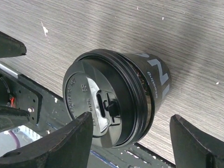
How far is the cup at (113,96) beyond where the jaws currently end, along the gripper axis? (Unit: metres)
0.011 metres
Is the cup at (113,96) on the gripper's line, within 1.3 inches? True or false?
true
